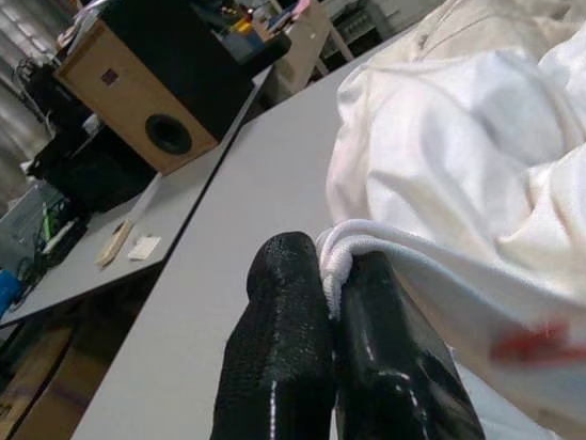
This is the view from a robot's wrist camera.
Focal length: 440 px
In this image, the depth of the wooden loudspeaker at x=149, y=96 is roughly 0.932 m.
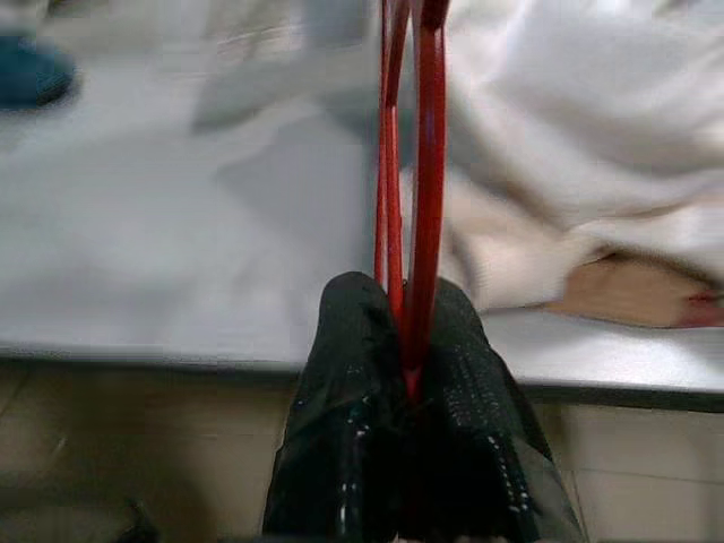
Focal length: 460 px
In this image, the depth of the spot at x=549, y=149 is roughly 0.159 m.
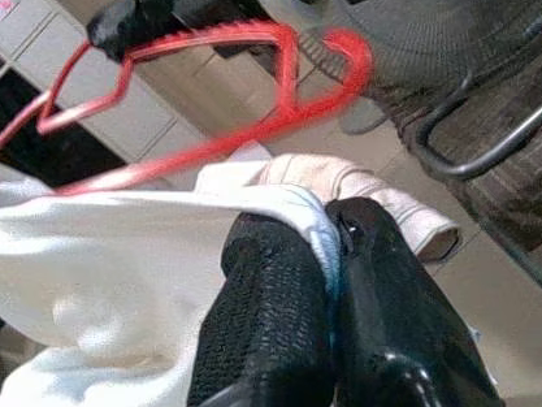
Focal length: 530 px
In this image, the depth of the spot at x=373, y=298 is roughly 0.065 m.
